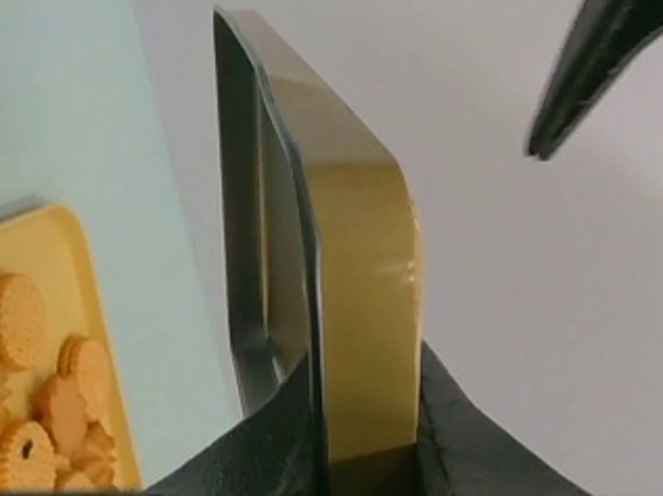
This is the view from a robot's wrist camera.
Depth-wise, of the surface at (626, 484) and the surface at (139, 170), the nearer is the surface at (139, 170).
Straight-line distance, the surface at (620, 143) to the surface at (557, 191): 6.6 cm.
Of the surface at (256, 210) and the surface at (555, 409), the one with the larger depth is the surface at (555, 409).
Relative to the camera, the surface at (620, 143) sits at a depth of 68.1 cm.
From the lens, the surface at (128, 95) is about 62.5 cm away.
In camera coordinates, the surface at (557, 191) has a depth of 70.2 cm.
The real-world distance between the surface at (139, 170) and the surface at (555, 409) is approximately 44.9 cm.
